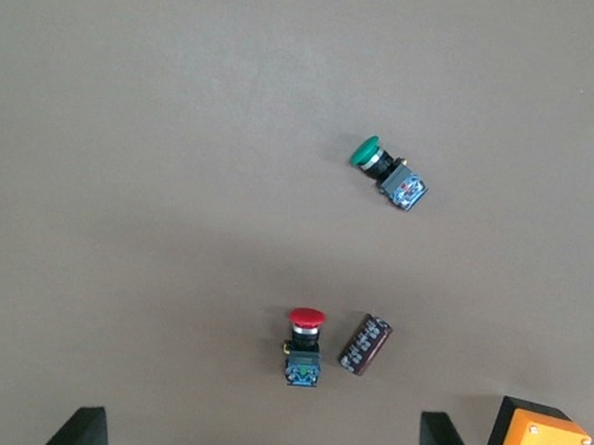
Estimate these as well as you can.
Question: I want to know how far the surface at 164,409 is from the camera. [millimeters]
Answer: 592 mm.

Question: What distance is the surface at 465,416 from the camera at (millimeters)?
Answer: 599 mm.

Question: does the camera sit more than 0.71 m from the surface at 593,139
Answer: No.

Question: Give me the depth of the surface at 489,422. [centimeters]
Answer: 60.0 cm.

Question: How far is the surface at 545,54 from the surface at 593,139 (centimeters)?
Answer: 10.5 cm.

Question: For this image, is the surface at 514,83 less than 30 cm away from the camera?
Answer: No.

